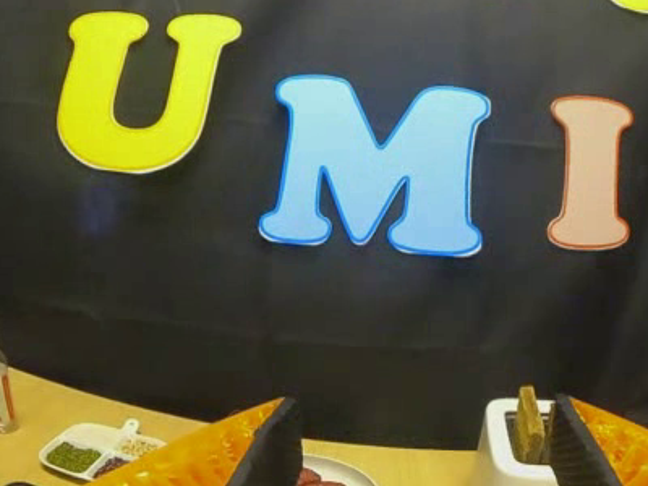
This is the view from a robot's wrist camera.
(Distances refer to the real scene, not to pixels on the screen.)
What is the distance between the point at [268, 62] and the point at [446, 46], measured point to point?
12.7 inches
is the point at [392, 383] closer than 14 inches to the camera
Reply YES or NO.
NO
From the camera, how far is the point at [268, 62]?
33.7 inches
